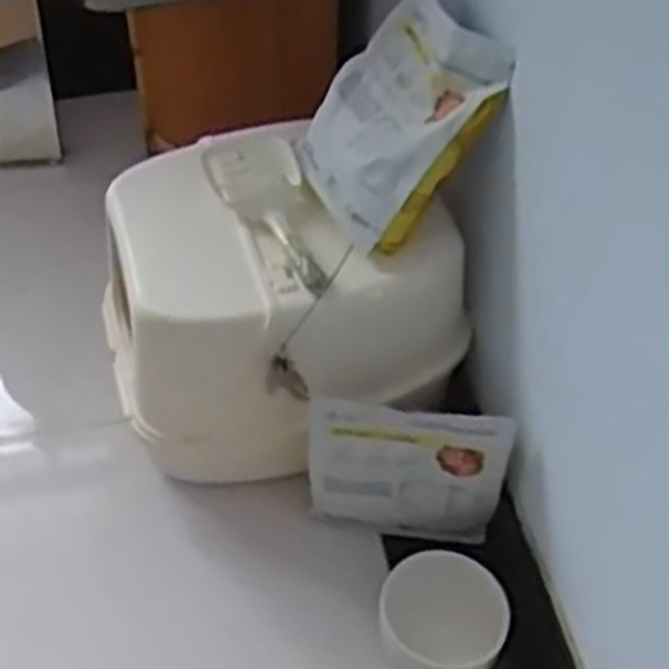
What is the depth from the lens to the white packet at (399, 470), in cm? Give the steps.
Edge pixels: (308, 459), (504, 480)
True size across the line of sight ≈ 26.6 cm
Apparent size = √((504 - 308)² + (480 - 459)²) = 197 px
Focal length ≈ 1010 px
Depth = focal length · true size / apparent size = 1010 · 26.6 / 197 = 136.4 cm
